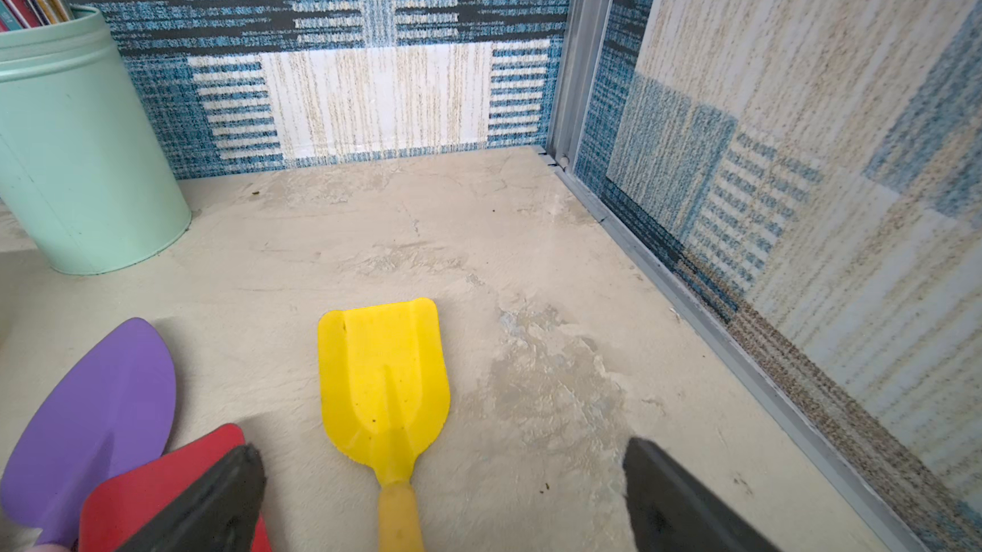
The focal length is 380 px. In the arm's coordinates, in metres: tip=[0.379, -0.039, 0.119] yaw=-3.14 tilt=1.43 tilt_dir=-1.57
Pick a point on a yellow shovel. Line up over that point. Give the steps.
Yellow shovel: at (384, 383)
Going straight down, the gripper lands: below the picture
Gap right in the picture ≈ -0.033 m
Gap up in the picture ≈ 0.094 m
Picture right, in the arm's axes = (cos(yaw), sin(yaw)) = (cos(-3.14), sin(-3.14)) = (-1.000, -0.002)
Picture up, in the arm's axes = (-sin(yaw), cos(yaw)) = (0.002, -1.000)
Move = gap right × picture right + gap up × picture up = -0.033 × (-1.000, -0.002) + 0.094 × (0.002, -1.000) = (0.033, -0.094) m
Target = tip + move = (0.379, -0.039) + (0.033, -0.094) = (0.412, -0.133) m
Distance to move = √(0.033² + (-0.094)²) = 0.100 m
Lined up already (within 0.02 m)? 0.100 ≥ 0.02, so no
